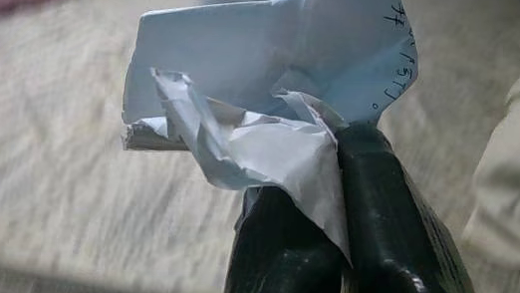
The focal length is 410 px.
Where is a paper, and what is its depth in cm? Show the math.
Pixel: (277, 32)
Endpoints: (148, 12), (389, 104)
Size in the image = sqrt((389 - 148)**2 + (104 - 12)**2) = 258 px
Real size ~ 6.6 cm
Depth = focal length * real size / size in the image = 410 * 6.6 / 258 = 10.5 cm
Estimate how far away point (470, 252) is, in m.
0.330
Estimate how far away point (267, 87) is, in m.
0.104
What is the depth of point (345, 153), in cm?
8.0
